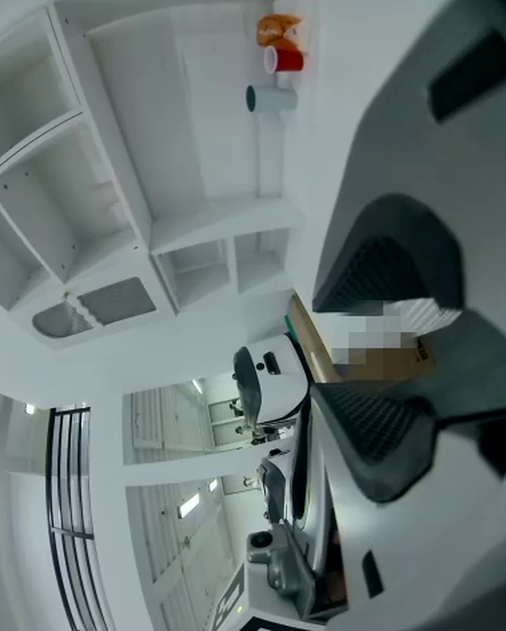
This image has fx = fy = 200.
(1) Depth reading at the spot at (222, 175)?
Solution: 0.67m.
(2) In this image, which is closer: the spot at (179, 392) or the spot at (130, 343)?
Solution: The spot at (130, 343).
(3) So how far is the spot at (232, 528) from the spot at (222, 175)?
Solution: 5.48m.
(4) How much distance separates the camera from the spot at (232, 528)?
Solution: 2.88m.
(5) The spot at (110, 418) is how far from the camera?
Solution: 1.67m.
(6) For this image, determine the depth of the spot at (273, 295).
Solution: 1.21m.
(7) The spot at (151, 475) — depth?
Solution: 1.35m.
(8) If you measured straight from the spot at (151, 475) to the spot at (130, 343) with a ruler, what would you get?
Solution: 1.31m.
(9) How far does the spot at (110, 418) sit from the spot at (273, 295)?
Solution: 2.11m.
